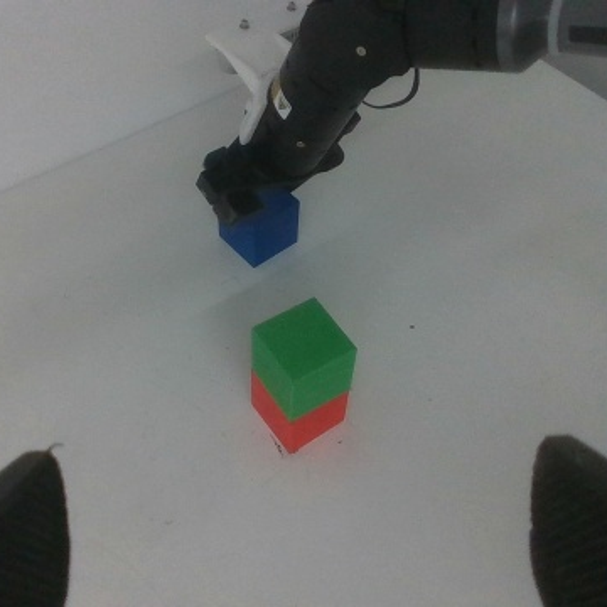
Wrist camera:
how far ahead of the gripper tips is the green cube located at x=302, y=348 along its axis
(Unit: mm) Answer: 342 millimetres from the fingertips.
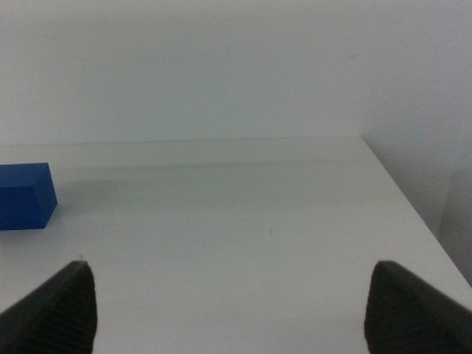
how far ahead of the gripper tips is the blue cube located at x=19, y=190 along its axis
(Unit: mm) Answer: 300 millimetres from the fingertips.
